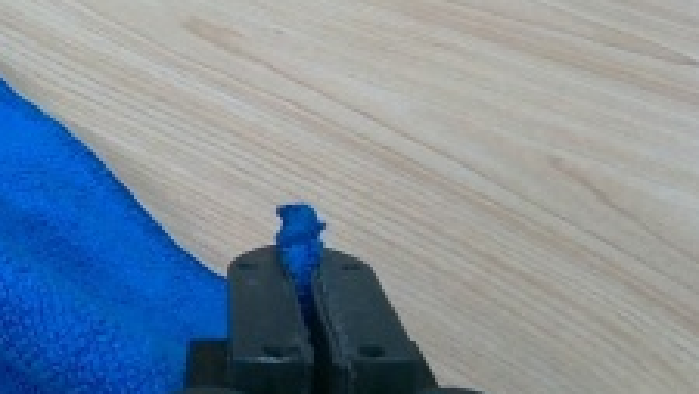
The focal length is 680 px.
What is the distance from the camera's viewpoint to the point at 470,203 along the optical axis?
18.3 centimetres

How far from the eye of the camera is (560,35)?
0.226 metres

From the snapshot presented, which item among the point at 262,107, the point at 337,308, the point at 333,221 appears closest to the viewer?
the point at 337,308

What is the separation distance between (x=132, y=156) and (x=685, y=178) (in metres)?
0.147

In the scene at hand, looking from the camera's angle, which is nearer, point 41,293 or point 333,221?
point 41,293

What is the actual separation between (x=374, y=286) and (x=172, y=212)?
92 mm

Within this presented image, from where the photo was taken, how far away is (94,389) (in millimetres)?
108

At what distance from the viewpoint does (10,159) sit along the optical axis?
168 mm

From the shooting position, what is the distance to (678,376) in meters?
0.159

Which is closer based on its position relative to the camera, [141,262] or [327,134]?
[141,262]

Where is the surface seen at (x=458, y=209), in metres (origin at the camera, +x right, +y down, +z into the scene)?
(0.027, 0.004, 0.181)

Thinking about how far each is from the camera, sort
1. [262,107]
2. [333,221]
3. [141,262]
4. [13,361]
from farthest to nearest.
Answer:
[262,107] > [333,221] > [141,262] > [13,361]

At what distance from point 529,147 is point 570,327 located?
54 millimetres

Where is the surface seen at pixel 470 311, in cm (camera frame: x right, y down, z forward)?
(2.8, 2.7, 16.3)

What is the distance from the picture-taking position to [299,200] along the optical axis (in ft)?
0.585

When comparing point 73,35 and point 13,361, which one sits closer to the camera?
point 13,361

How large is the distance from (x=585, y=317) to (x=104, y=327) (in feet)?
0.361

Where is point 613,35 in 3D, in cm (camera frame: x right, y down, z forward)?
(7.9, -4.8, 22.7)

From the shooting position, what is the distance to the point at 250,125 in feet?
0.631

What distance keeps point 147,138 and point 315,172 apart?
0.048m

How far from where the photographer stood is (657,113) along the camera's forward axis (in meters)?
0.208

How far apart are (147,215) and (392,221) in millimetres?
62

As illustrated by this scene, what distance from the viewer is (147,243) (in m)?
0.157
